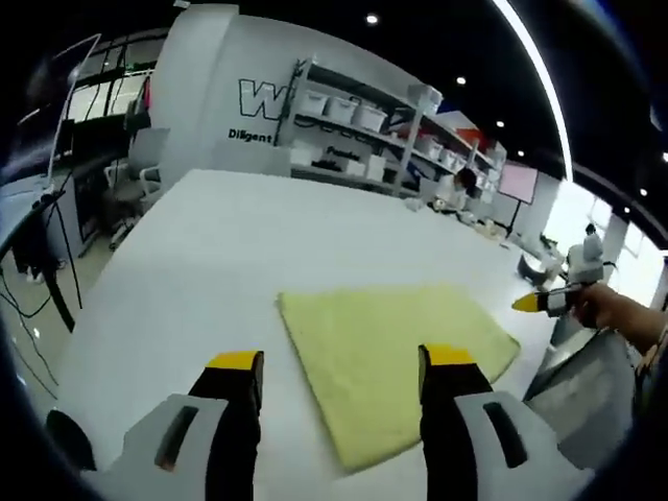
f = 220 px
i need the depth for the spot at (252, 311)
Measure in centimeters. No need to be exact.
It's 25 centimeters away.
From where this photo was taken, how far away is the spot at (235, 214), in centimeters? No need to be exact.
That's 49 centimeters.
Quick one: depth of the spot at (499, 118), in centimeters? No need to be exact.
309 centimeters.
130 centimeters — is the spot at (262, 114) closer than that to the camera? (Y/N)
N.
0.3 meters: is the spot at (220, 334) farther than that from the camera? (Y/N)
N.
